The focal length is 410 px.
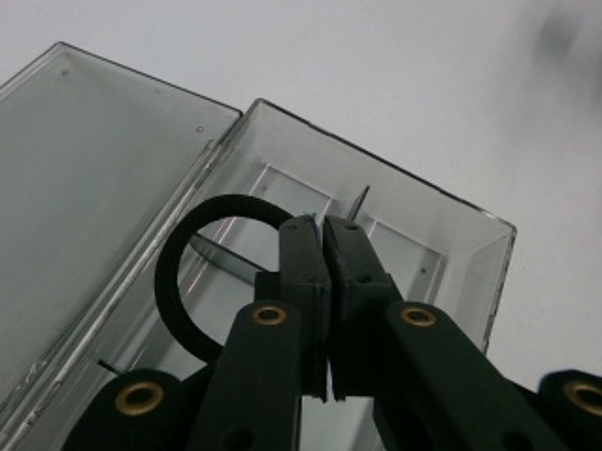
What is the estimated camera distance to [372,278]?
79 millimetres

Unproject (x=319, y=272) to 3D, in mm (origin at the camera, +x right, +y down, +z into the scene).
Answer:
(4, 9, 81)

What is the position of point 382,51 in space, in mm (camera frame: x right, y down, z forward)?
(52, -113, 268)

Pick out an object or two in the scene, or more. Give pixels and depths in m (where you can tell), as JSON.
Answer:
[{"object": "lid", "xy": [23, 216], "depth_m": 0.181}, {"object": "black rubber ring", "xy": [182, 274]}]

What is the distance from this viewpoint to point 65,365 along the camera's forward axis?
4.80 inches

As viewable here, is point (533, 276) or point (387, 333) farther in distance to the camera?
point (533, 276)

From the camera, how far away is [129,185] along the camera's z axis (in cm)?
19.6

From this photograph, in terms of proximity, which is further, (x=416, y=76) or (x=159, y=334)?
(x=416, y=76)

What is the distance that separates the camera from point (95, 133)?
20.4 cm

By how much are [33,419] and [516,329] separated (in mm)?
205

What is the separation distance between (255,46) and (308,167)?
0.329 ft

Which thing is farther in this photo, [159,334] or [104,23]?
[104,23]

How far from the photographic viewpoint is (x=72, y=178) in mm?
192

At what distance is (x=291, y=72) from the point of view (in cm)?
24.7

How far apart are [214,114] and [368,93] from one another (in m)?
0.10

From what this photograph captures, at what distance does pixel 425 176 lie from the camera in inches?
9.18

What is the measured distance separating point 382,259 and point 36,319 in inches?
6.19

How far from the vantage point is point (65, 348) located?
0.12 meters
